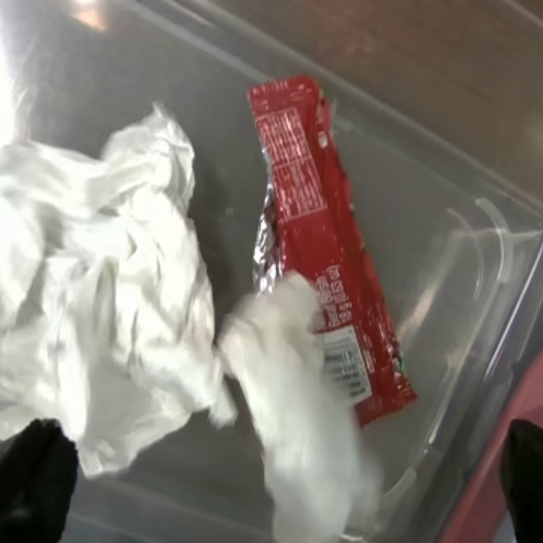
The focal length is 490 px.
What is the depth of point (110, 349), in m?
0.151
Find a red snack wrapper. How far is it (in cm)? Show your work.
Location: (309, 239)
Edges: (260, 86), (360, 423)
Size in the image = sqrt((360 - 260)^2 + (423 - 86)^2) = 352 px
Physical size ≈ 12.9 cm
Distance from the camera = focal length * physical size / size in the image = 490 * 12.9 / 352 = 18.0 cm
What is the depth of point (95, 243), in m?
0.151
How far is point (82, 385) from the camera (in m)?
0.144
